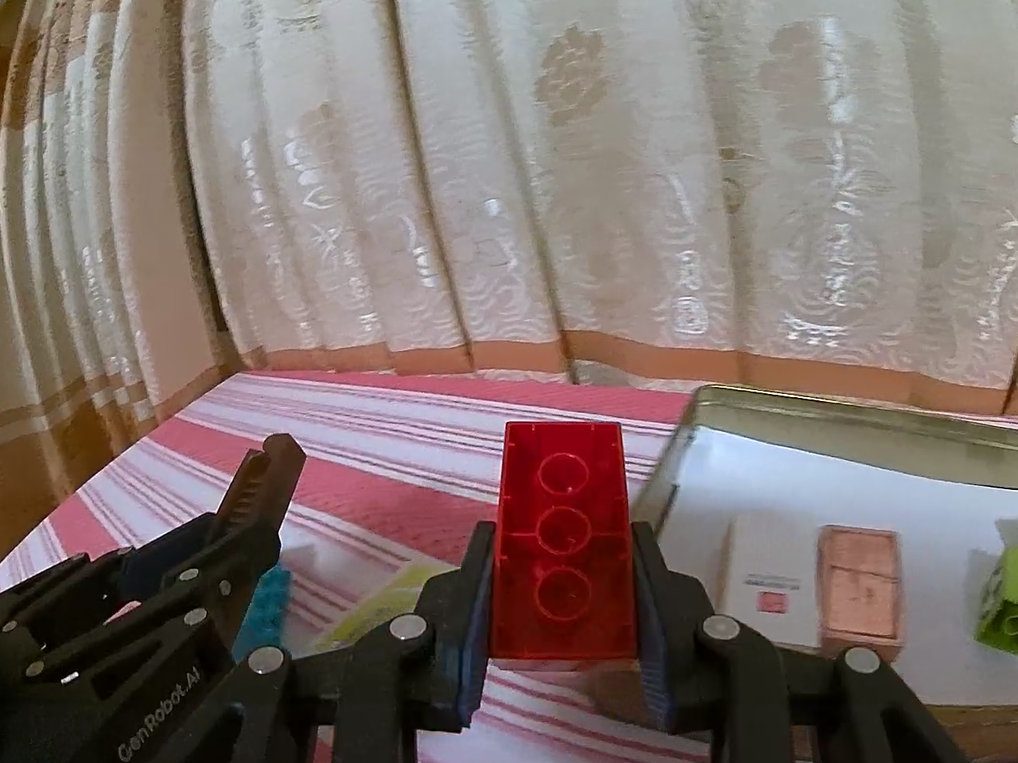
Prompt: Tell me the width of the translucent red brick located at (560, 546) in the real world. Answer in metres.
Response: 0.032 m

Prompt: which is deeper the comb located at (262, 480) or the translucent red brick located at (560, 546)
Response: the comb

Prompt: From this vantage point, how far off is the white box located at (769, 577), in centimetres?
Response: 17.8 cm

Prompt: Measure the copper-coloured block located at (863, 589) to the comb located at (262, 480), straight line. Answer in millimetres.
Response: 257 mm

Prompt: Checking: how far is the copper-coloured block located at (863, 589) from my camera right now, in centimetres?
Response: 17.0 cm

